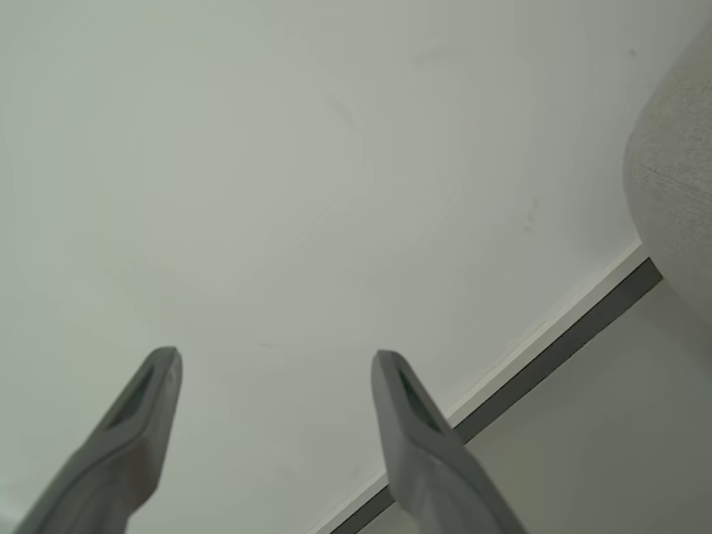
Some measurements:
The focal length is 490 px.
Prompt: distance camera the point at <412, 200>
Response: 643 mm

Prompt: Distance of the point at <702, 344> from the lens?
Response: 610 mm

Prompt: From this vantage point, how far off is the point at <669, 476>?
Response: 541 mm

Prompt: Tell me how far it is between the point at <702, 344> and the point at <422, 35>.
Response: 477 mm

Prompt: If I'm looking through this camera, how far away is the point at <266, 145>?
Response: 601 mm

